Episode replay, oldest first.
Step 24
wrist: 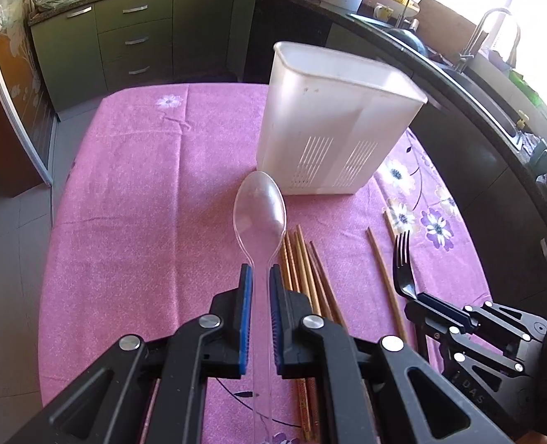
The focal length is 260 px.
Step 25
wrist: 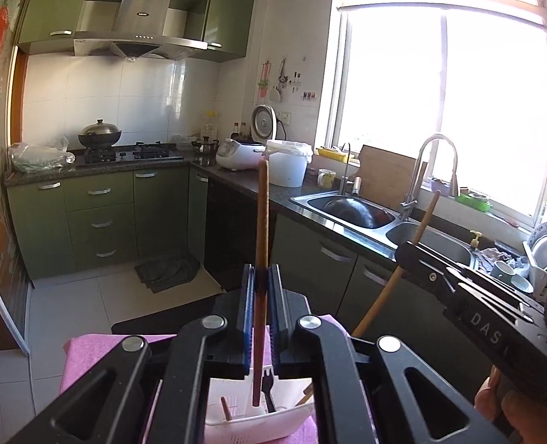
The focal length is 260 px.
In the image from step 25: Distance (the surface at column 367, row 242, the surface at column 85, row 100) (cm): 204
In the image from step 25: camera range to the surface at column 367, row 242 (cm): 80
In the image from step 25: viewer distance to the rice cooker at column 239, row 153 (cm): 140
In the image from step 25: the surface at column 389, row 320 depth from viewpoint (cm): 73
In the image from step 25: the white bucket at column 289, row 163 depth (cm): 124
